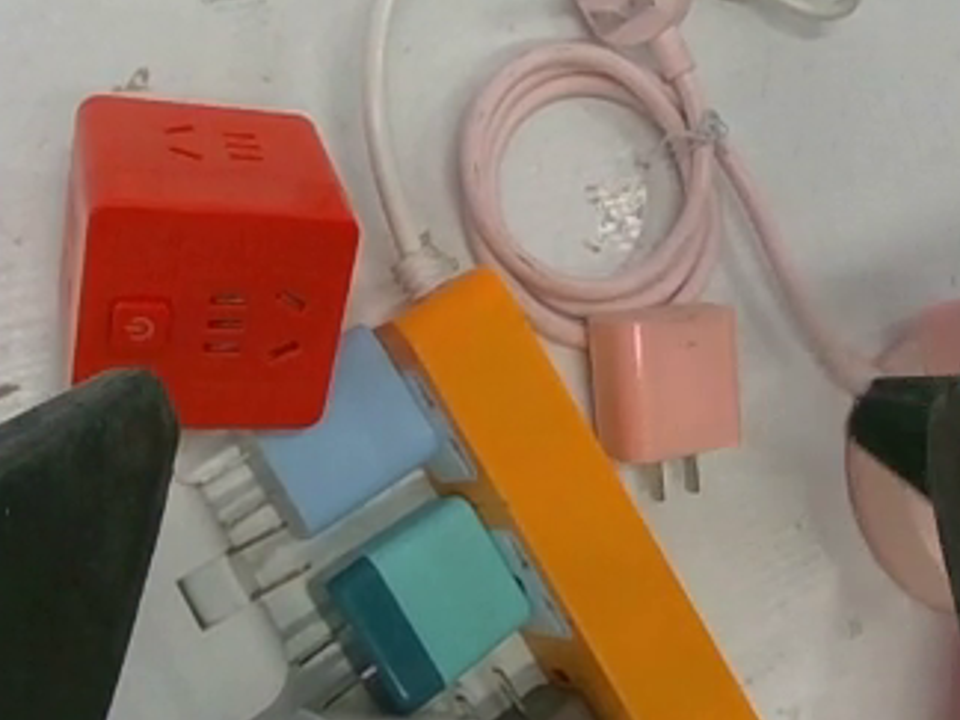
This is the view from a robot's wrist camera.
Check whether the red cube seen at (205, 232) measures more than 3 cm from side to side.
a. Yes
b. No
a. Yes

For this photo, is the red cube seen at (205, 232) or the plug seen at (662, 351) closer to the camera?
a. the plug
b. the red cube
b. the red cube

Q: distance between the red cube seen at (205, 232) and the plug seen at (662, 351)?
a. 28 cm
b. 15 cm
b. 15 cm

